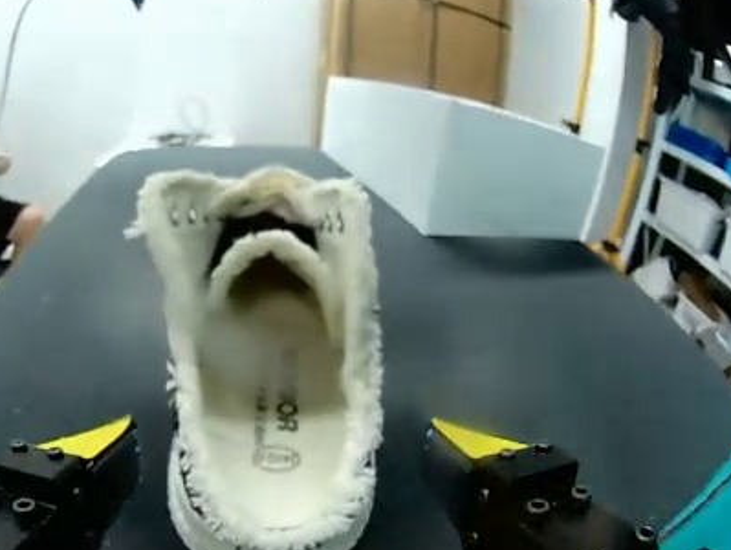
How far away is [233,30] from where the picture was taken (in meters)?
1.17

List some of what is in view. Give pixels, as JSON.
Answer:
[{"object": "shoe", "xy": [273, 389]}]

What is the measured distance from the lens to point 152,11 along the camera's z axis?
102.6cm

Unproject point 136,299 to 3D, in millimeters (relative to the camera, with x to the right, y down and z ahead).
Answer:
(-149, 16, 224)

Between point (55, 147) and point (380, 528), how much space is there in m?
1.70

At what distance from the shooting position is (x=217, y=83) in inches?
49.43

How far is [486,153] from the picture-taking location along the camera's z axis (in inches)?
14.73

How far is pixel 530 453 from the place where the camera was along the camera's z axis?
0.08 m

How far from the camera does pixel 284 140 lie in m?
1.44

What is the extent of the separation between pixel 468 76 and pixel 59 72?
1629mm

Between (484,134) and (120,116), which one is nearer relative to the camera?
(484,134)

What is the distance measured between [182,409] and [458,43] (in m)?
1.65

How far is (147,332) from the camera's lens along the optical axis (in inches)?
7.86

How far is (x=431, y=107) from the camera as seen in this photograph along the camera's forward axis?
363mm

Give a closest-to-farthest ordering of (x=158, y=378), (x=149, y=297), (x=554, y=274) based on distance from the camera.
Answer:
1. (x=158, y=378)
2. (x=149, y=297)
3. (x=554, y=274)

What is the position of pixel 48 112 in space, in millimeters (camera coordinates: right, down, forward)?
(-1193, -674, 1051)

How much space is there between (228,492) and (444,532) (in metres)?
0.09

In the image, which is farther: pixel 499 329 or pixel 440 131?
pixel 440 131
